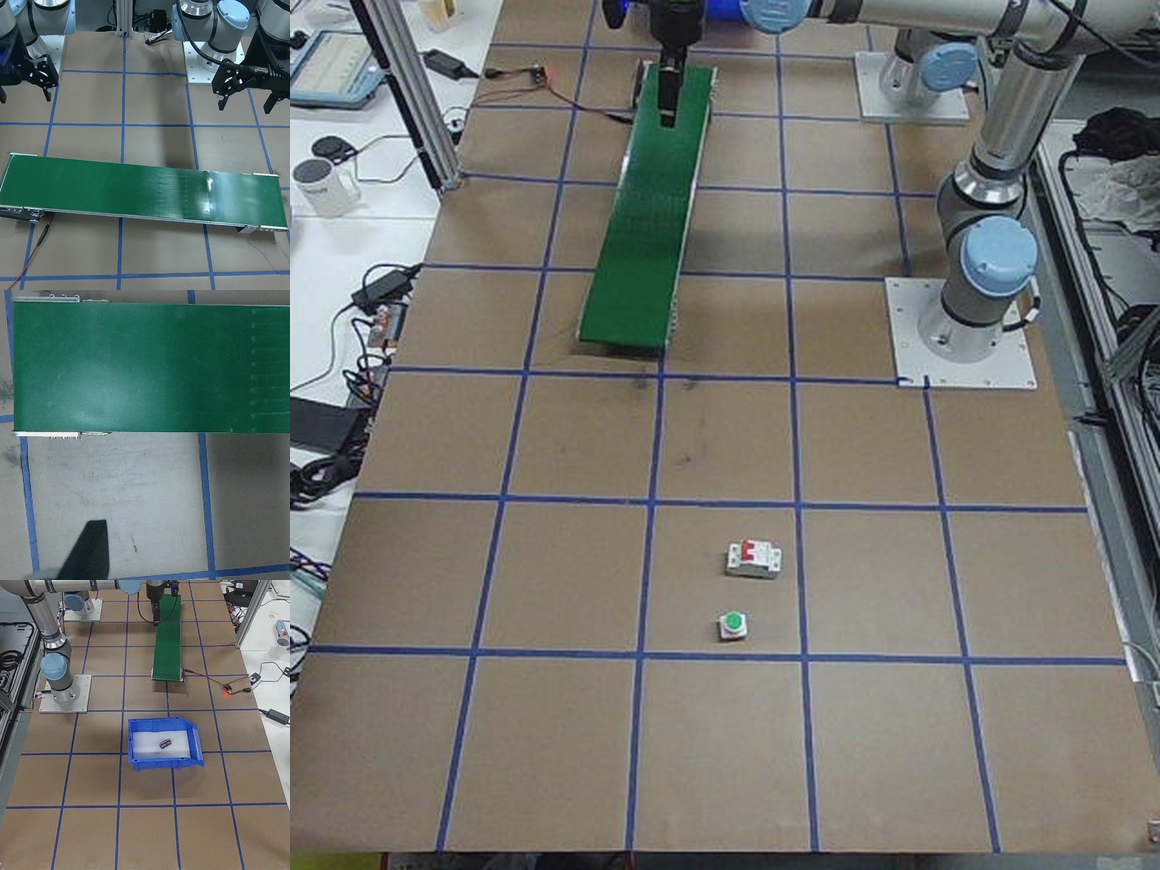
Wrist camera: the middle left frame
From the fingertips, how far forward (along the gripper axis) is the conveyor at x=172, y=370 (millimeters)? 289 mm
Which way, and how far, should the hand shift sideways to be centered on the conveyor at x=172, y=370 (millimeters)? left by 34 mm
